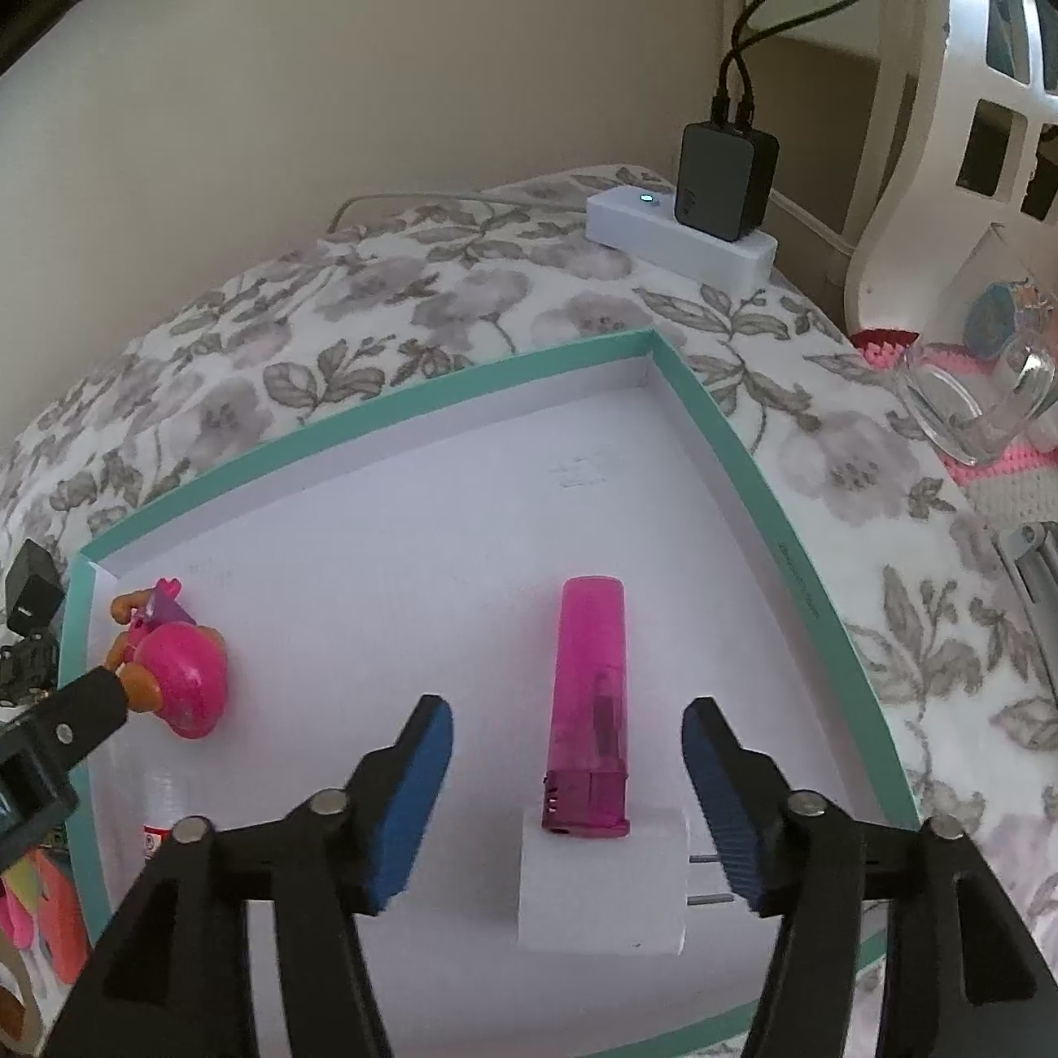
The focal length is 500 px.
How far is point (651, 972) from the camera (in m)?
0.115
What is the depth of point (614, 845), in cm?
10.9
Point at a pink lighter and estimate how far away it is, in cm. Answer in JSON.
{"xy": [587, 732], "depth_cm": 12.1}
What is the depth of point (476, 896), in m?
0.129
